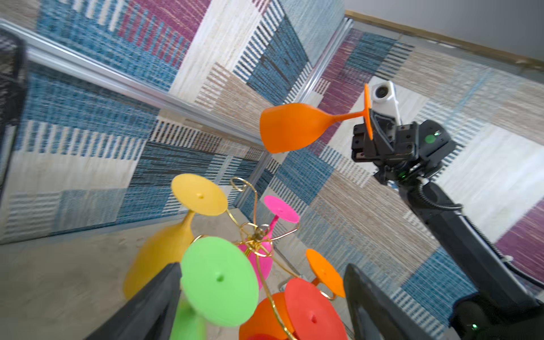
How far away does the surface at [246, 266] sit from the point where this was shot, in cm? 19.1 cm.
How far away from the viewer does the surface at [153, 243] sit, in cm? 25.6 cm.
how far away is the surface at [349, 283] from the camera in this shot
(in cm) 9.3 cm.
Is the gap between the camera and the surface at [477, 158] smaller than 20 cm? No.
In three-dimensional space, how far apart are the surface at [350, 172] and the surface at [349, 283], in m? 0.748 m.
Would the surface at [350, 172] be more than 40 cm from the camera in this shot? Yes.
